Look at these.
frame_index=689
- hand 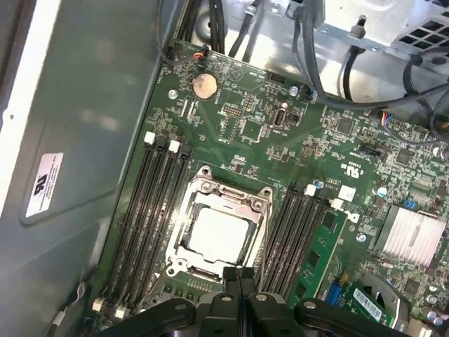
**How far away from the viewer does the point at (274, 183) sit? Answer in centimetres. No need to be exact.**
24 centimeters

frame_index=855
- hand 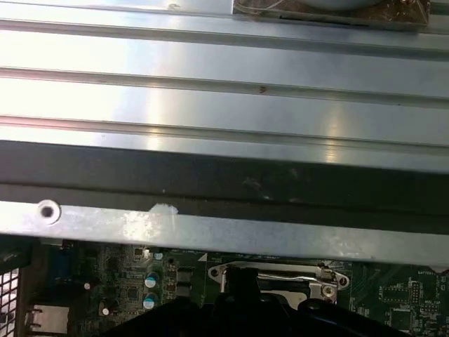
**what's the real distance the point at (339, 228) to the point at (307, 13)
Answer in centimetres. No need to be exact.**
22 centimeters

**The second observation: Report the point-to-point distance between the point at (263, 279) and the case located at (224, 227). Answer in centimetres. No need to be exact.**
16 centimeters

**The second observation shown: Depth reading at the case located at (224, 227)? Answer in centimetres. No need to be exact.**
5 centimeters

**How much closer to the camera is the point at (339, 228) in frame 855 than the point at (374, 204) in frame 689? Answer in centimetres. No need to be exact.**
19 centimeters

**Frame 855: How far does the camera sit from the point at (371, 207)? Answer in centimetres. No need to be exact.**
5 centimeters

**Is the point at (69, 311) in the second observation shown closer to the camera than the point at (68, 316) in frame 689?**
Yes

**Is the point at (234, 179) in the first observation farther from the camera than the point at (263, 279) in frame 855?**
Yes

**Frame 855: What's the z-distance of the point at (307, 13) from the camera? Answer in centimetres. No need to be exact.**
22 centimeters

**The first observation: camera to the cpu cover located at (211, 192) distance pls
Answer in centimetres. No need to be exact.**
24 centimeters

